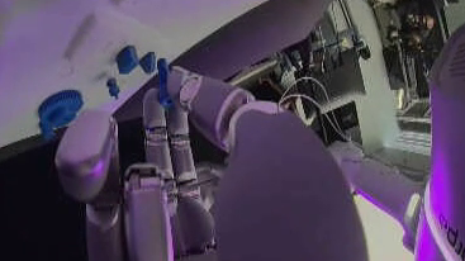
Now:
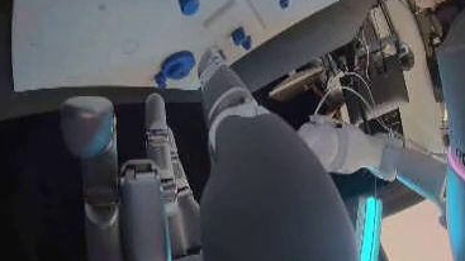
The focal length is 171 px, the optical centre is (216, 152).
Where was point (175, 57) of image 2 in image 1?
[51, 102]
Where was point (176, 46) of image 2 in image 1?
[44, 90]
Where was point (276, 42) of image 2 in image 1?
[204, 48]
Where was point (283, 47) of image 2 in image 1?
[216, 52]
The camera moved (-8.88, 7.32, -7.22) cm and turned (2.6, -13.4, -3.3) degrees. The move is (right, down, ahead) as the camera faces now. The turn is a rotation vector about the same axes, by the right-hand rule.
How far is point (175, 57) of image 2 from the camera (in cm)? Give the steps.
Match in image 1: (51, 102)
Lens distortion: too large to triangulate
Depth by eye: about 25.5 cm
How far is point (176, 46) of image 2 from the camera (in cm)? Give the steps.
Match in image 1: (44, 90)
Lens distortion: too large to triangulate
Depth by eye: about 23.9 cm
